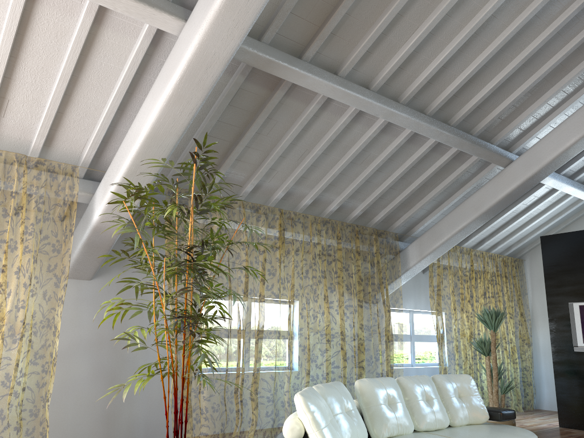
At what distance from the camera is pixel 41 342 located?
9.79 meters

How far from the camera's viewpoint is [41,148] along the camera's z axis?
4.40 m

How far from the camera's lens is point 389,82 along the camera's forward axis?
4934 millimetres

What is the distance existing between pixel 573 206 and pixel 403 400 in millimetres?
5860

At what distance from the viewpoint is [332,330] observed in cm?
1080

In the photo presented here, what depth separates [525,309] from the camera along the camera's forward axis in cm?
1565

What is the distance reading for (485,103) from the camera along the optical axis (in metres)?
5.58

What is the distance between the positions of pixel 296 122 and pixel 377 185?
173 cm

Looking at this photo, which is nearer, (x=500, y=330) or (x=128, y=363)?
(x=128, y=363)

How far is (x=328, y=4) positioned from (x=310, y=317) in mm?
7120

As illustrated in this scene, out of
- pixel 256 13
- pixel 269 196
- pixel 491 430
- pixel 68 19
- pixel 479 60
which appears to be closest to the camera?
pixel 256 13

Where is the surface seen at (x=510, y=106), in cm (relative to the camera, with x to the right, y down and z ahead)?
(244, -125, 563)

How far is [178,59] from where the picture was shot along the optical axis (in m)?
3.55

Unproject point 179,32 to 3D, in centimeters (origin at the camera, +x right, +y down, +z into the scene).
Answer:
(-80, -134, 363)

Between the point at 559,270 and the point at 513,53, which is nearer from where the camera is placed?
the point at 513,53

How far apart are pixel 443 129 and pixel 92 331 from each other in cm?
426

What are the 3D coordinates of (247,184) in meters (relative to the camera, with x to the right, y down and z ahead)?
(-0.49, -0.38, 5.56)

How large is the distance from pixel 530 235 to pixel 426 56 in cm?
513

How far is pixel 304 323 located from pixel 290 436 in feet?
25.5

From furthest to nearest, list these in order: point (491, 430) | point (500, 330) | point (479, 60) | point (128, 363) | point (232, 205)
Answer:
point (500, 330) → point (232, 205) → point (128, 363) → point (479, 60) → point (491, 430)

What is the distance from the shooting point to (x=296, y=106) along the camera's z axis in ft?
16.0

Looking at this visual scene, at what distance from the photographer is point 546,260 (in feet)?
23.8

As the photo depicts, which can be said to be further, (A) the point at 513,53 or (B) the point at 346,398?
(A) the point at 513,53
